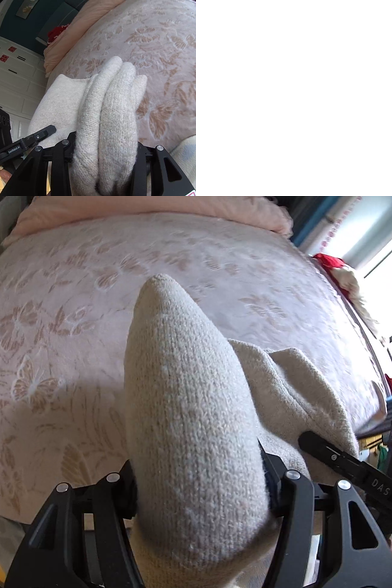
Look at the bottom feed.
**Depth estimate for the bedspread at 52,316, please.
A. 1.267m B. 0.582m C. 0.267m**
C

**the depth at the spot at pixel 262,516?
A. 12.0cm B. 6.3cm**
B

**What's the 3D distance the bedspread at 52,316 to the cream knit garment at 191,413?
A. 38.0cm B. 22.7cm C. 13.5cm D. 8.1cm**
A

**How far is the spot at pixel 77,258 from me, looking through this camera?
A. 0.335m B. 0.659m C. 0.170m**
A

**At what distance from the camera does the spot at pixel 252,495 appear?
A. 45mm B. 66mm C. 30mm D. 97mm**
B

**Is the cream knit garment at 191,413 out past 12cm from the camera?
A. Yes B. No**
B

